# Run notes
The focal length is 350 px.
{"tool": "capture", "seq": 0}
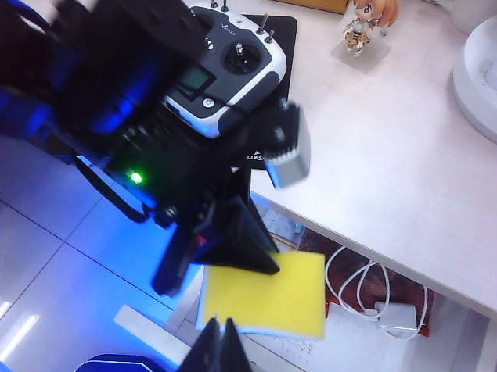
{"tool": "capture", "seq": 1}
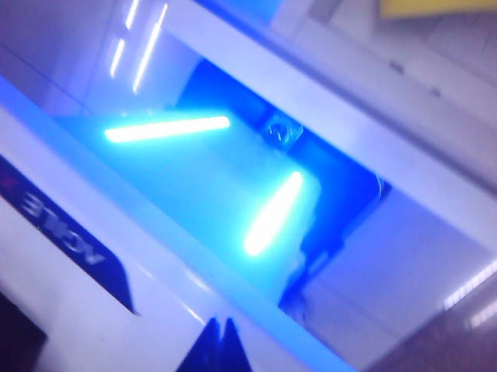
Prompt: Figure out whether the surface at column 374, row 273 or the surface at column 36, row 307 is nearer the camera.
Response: The surface at column 36, row 307 is in front.

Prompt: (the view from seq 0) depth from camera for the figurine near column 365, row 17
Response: Close to 44.4 cm.

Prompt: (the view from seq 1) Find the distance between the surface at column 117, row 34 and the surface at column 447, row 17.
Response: Estimated: 101.9 cm.

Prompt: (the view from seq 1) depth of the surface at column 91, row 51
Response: I'd estimate 111.7 cm.

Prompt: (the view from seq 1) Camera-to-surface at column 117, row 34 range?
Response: Depth: 105.9 cm.

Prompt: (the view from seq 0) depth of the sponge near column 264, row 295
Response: I'd say 29.4 cm.

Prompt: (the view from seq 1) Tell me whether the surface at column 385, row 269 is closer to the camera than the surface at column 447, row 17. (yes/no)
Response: no

